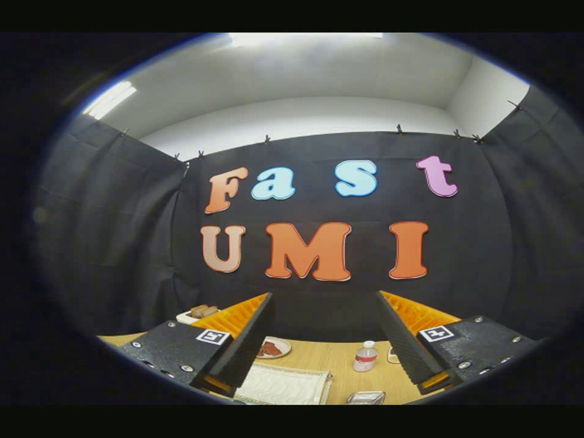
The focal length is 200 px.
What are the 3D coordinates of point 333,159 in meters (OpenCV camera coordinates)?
(0.182, -0.319, 0.869)

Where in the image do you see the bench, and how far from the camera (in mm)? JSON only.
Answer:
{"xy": [343, 365], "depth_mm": 486}

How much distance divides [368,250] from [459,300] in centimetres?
50.8

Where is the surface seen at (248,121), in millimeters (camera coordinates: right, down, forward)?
(-357, -852, 1345)

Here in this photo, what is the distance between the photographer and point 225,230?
94.8cm

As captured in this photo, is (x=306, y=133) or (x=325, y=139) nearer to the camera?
(x=325, y=139)

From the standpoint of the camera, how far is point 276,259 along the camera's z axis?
831mm

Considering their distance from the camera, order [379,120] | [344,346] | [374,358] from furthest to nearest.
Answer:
1. [379,120]
2. [344,346]
3. [374,358]

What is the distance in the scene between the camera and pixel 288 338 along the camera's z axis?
73.7cm

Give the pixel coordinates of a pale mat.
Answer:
(282, 384)

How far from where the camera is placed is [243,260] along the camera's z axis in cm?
88.4

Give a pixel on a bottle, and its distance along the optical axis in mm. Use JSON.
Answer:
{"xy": [365, 356], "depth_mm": 413}

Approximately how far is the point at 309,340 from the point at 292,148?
1.042 metres

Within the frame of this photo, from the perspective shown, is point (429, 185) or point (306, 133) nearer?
point (429, 185)

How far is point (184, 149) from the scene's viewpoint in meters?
1.448

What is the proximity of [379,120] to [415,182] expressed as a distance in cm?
72.0

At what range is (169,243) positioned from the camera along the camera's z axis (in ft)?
3.160

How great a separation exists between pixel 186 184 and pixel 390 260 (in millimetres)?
1197

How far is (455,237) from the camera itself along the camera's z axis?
2.057 ft

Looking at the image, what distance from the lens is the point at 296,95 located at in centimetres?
130.5
